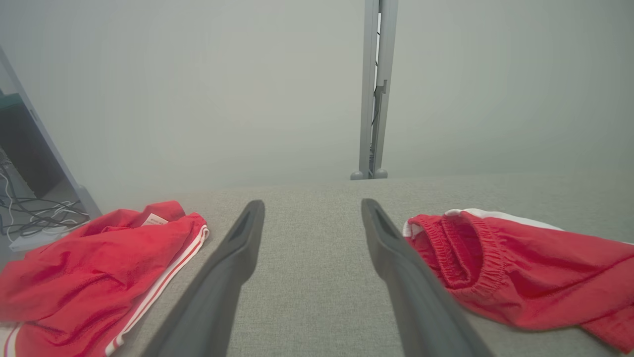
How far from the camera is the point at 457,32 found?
0.565 m

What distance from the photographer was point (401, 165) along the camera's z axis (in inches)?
29.93

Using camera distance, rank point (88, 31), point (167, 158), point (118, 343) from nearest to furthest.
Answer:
point (118, 343), point (88, 31), point (167, 158)

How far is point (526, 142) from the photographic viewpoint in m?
0.700

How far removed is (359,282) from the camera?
0.856 ft

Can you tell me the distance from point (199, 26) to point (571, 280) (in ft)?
2.539

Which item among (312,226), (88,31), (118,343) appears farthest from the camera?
(88,31)

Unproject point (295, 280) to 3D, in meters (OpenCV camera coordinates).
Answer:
(-0.025, 0.100, 0.269)

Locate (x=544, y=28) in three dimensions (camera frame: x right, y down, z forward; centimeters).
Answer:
(54.1, -38.7, 54.7)

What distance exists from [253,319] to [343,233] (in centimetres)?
15.0

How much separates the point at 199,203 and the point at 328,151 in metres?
0.404

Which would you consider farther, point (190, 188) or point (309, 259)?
point (190, 188)

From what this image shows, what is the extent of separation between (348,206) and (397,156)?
42.5cm

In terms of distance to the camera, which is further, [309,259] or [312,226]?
[312,226]

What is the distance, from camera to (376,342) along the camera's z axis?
211mm

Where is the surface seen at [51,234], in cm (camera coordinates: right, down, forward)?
(-105.7, 17.6, 91.4)

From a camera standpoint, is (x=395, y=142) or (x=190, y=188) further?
(x=190, y=188)

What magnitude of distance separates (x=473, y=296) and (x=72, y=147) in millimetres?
1071

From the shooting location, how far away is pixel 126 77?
621 mm

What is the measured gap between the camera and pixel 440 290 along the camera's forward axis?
0.064 metres

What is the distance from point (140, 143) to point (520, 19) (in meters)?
1.055

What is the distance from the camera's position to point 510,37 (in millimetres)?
563

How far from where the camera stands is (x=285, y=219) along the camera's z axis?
14.47 inches
